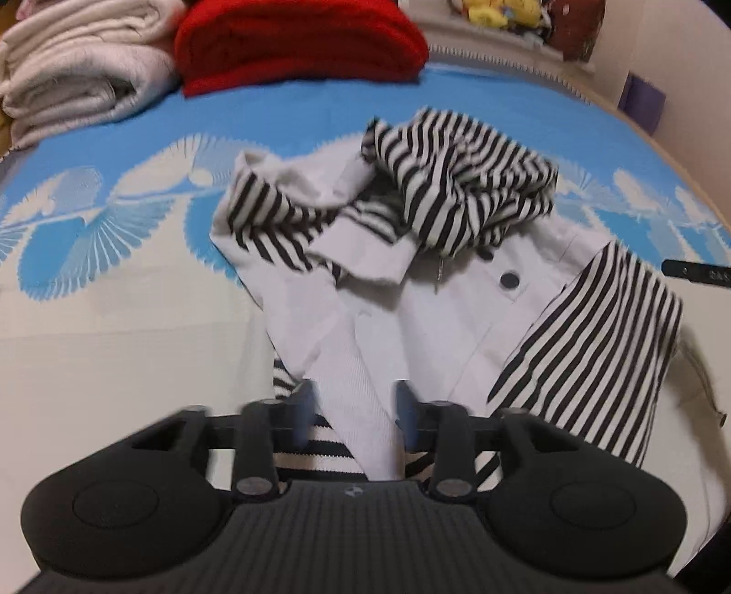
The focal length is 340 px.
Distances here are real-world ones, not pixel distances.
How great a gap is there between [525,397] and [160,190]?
1.577 feet

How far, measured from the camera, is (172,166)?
42.6cm

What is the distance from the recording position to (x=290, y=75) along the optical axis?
0.65 m

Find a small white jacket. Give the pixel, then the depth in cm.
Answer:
(402, 292), 31.4 cm

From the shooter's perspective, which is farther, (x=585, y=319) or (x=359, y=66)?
(x=359, y=66)

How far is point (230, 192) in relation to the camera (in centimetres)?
31.0

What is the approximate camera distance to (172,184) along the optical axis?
1.313 feet

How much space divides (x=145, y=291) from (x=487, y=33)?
150.9cm

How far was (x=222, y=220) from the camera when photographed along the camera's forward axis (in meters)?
0.32

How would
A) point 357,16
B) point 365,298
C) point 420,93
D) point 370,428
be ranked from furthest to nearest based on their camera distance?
point 420,93
point 357,16
point 365,298
point 370,428

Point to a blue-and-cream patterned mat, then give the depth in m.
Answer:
(114, 255), 0.322 m

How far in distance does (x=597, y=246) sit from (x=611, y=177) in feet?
1.19

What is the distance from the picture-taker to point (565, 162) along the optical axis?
52.8cm

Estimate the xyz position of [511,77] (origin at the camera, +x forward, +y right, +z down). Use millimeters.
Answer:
(902, 525, -786)

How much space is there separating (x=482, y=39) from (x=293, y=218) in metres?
1.35

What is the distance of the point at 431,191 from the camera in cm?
29.4

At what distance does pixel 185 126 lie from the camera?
19.93 inches

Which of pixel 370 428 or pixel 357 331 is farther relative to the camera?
pixel 357 331

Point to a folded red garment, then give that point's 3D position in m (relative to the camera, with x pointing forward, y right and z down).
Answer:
(297,41), at (0.568, -0.125, -0.566)

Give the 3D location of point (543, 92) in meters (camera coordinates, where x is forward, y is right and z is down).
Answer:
(0.862, 0.619, -0.719)
